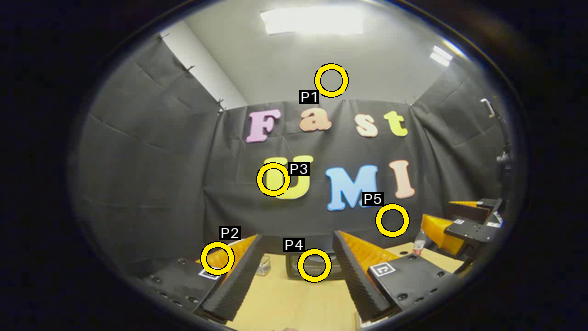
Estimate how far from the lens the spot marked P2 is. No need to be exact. 3 inches, roughly.
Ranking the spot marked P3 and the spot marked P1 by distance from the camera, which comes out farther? The spot marked P1, it's more distant.
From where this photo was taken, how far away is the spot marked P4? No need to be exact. Roughly 20 inches from the viewpoint.
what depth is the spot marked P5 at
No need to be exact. Roughly 31 inches from the viewpoint.
